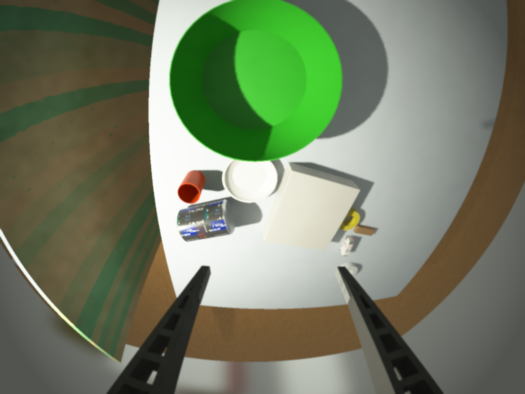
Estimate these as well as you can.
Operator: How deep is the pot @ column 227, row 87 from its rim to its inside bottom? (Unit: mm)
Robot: 94 mm
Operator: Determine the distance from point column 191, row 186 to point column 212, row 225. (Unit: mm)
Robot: 97 mm
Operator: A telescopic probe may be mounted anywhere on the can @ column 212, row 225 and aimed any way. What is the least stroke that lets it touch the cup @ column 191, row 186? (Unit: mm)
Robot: 24 mm
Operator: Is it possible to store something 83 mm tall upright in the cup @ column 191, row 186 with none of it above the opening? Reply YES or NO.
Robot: NO
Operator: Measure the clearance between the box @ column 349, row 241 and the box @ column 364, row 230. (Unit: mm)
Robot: 16 mm
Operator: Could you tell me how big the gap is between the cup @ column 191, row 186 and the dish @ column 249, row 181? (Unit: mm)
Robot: 38 mm
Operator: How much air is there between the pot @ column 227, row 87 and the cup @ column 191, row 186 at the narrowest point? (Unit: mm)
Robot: 92 mm
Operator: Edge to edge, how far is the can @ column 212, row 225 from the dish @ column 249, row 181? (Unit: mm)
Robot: 14 mm
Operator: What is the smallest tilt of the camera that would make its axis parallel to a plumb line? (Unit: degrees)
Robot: 32°
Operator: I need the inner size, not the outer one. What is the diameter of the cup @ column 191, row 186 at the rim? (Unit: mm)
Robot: 43 mm
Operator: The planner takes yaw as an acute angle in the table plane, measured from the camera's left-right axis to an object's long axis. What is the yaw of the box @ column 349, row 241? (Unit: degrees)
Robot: 84°
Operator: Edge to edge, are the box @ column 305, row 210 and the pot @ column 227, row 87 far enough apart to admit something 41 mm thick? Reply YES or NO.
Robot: YES
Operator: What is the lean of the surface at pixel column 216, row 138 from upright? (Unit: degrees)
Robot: 14°
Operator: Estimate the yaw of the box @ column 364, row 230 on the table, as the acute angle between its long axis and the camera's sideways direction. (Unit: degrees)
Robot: 17°
